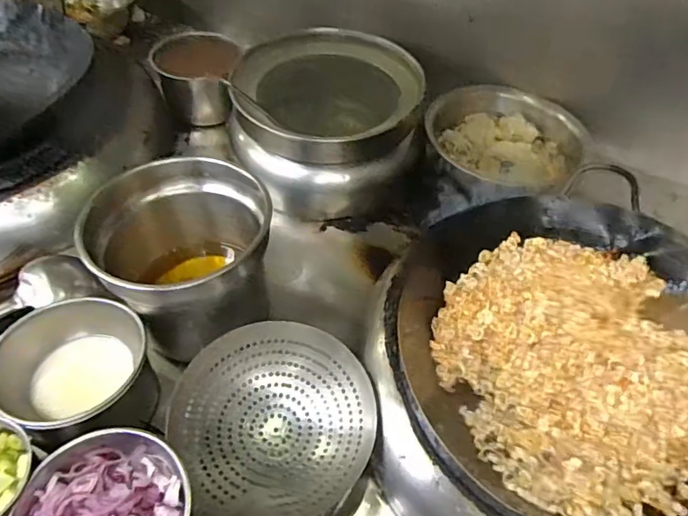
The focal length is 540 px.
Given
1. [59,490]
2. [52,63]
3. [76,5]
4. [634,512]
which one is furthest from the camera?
[76,5]

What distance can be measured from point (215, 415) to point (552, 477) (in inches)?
15.70

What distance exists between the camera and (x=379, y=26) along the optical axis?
1.132 m

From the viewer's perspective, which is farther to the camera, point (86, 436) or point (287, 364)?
point (287, 364)

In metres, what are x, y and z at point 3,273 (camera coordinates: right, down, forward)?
(-0.497, 0.023, 0.815)

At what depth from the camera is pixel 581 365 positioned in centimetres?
60.2

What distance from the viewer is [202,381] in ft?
2.252

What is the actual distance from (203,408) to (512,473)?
375 millimetres

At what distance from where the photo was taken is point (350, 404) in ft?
2.267

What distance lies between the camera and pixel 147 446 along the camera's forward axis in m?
0.617

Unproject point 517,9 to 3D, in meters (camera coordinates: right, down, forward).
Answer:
(0.328, -0.469, 1.012)

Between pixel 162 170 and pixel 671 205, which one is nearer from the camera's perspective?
pixel 162 170

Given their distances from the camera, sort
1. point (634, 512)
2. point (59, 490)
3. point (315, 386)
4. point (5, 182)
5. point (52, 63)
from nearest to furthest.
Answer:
1. point (634, 512)
2. point (59, 490)
3. point (315, 386)
4. point (5, 182)
5. point (52, 63)

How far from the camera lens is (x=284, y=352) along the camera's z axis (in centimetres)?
72.5

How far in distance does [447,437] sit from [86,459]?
391 millimetres

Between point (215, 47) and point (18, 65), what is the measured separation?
375 millimetres

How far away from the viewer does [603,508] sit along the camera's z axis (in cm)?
50.6

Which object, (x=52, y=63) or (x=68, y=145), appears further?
(x=52, y=63)

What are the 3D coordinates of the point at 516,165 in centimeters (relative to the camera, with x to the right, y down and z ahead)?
(32.2, -17.2, 99.9)

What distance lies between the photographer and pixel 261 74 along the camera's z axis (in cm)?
100.4

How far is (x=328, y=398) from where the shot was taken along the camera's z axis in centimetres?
70.4

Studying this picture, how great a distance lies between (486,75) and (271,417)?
0.810 meters

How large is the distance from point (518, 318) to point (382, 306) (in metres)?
0.183
